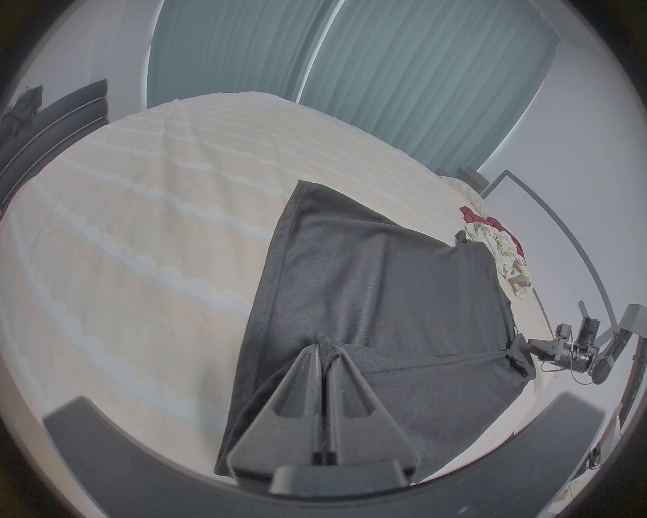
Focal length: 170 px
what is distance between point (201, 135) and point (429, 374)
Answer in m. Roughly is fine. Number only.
0.49
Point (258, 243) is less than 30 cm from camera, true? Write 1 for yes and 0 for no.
1
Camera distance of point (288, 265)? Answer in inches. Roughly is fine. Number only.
6
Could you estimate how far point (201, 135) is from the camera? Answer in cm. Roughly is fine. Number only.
25
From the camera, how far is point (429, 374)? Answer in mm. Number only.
132
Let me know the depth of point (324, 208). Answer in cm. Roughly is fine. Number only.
21
